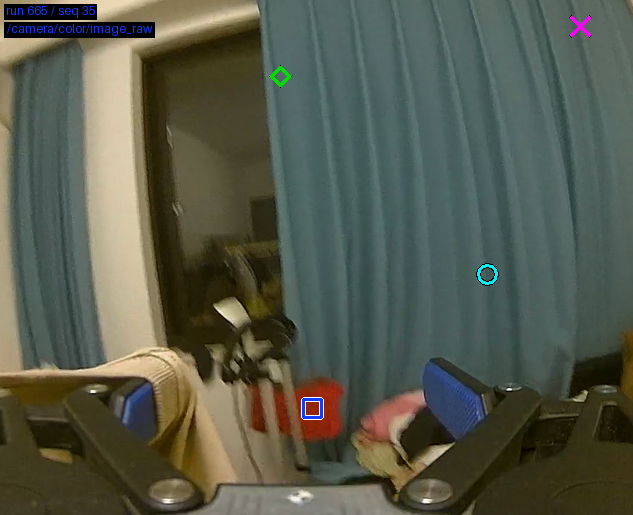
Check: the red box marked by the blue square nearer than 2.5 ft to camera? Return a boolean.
False

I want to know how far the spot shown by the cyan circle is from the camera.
It's roughly 5.2 ft from the lens.

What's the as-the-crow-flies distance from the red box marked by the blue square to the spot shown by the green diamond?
It comes to 4.0 ft.

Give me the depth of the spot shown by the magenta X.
Roughly 4.7 ft.

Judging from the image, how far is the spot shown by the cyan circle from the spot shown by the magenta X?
Straight line: 3.8 ft.

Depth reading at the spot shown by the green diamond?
5.3 ft from the camera.

